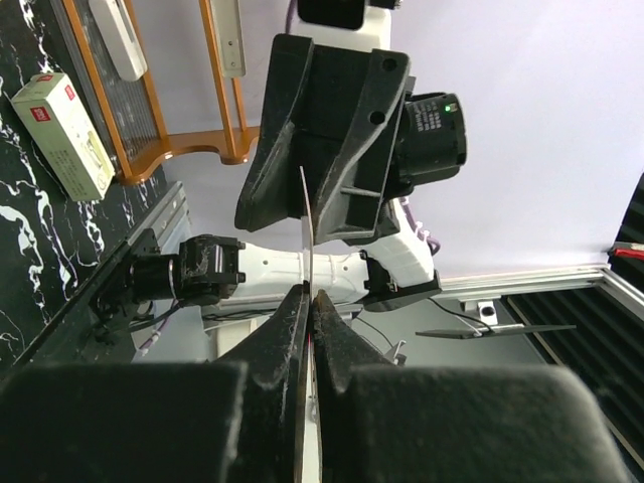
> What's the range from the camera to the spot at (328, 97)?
21.9 cm
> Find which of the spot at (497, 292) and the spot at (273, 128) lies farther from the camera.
the spot at (497, 292)
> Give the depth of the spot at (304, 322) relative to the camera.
10.8 cm
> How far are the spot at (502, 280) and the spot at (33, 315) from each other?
93.8 cm
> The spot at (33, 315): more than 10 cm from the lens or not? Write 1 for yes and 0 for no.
1
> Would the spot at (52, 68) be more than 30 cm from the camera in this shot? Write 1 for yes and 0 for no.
1
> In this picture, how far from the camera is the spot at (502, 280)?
96.0 cm
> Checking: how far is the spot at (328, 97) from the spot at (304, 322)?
15.1 cm
